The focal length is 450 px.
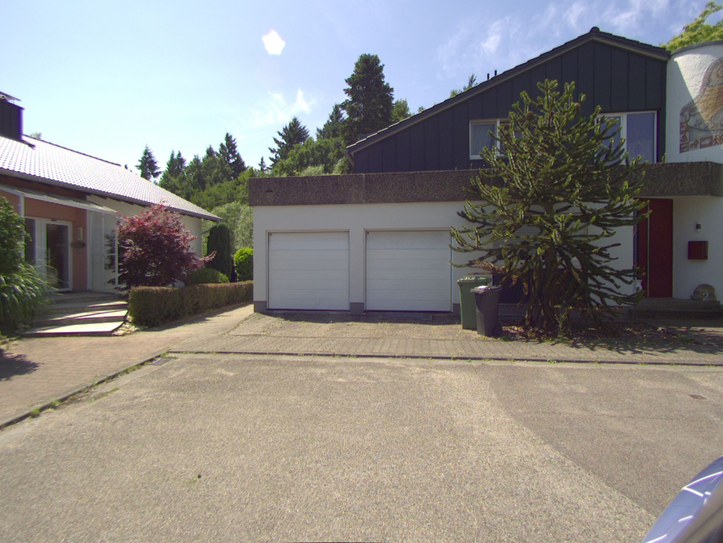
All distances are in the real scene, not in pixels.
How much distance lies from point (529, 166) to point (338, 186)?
4.82 meters

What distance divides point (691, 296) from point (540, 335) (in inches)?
227

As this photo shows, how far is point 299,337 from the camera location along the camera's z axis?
29.2 feet

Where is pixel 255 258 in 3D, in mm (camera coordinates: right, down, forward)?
(-2949, -341, 12251)

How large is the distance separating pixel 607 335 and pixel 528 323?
5.28 feet

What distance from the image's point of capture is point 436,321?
1071 cm

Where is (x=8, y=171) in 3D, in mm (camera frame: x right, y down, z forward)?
(-8329, -2269, 10121)

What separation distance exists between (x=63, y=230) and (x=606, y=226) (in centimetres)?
1472

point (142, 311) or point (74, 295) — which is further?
point (74, 295)

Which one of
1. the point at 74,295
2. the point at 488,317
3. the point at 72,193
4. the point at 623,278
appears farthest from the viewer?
the point at 72,193

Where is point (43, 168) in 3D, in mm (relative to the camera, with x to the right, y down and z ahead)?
(-9118, -2834, 12331)

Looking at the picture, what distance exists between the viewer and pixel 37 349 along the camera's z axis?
7.56 metres

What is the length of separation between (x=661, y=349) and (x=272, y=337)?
22.1 ft

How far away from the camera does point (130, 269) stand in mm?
12718

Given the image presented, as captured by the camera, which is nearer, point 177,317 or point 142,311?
point 142,311

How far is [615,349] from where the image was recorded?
7.47 meters

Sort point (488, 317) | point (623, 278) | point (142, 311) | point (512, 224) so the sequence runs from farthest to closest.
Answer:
point (623, 278) → point (142, 311) → point (512, 224) → point (488, 317)

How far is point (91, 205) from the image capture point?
46.6 ft

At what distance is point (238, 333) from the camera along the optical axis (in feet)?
30.8

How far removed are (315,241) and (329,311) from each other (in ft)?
6.16

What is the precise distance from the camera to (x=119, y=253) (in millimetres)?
13062

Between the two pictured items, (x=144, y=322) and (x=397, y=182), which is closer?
(x=144, y=322)

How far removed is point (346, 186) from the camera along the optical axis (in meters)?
11.8
